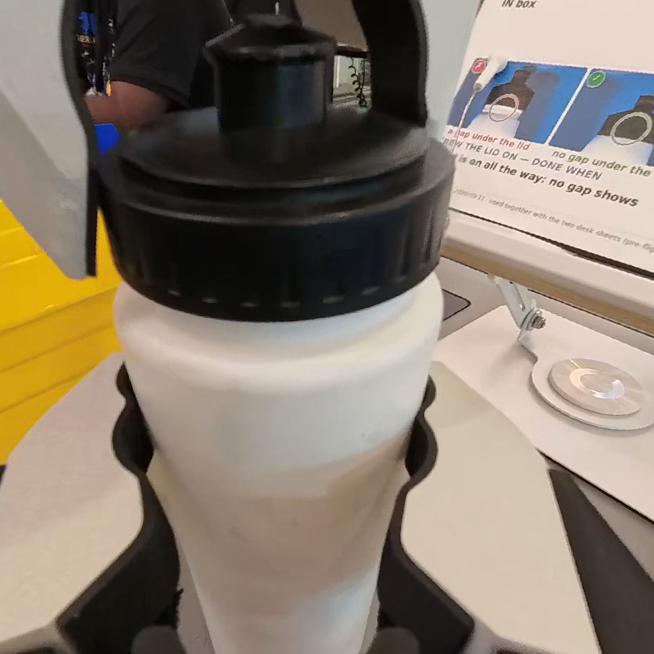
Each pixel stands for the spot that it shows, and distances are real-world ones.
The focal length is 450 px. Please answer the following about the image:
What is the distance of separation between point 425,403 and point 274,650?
0.306 ft

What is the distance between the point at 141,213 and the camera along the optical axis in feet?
0.23

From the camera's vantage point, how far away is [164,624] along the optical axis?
0.617 feet

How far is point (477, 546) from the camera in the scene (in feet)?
0.23

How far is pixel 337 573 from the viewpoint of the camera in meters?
0.11

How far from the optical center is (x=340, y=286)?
7.3cm

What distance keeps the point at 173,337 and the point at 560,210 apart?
0.23 metres

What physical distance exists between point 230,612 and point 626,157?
261 millimetres

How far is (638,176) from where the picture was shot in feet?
0.78

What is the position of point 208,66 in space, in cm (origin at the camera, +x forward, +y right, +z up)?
(113.2, -28.5, 58.8)

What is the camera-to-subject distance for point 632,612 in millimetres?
63

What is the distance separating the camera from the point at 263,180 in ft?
0.22

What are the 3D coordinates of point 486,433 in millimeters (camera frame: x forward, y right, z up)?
(98, 33, -23)

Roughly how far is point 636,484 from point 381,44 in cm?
29.6

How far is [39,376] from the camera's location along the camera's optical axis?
0.25 metres

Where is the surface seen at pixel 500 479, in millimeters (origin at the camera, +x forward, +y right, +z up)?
(85, 32, -29)
